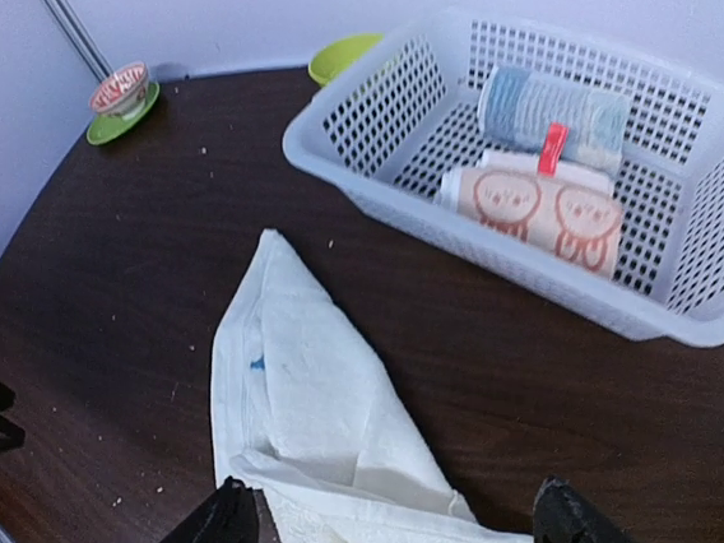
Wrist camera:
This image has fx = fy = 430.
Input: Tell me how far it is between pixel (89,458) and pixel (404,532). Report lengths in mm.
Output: 309
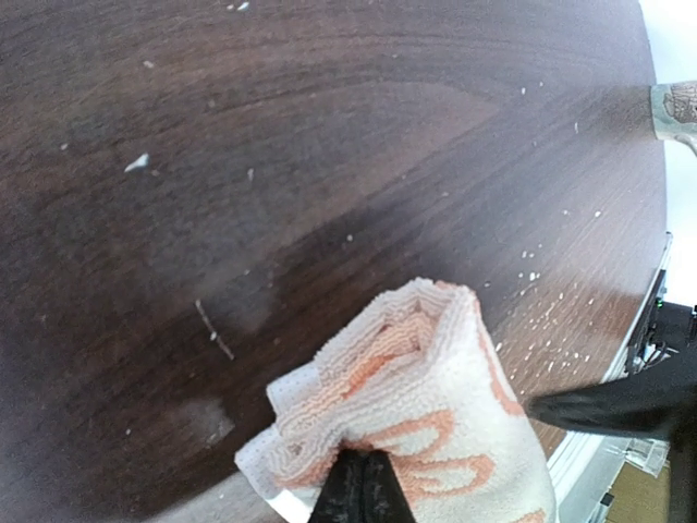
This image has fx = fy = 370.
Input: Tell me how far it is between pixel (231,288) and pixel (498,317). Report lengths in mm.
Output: 119
